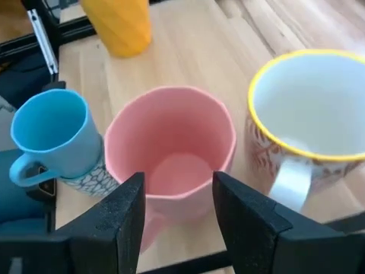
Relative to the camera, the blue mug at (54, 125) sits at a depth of 12.2 inches.
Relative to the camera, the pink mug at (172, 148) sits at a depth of 9.5 inches.
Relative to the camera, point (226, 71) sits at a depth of 12.7 inches.
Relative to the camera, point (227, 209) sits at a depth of 3.5 inches.
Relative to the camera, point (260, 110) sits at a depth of 6.8 inches.
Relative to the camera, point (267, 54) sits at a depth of 21.0 inches.
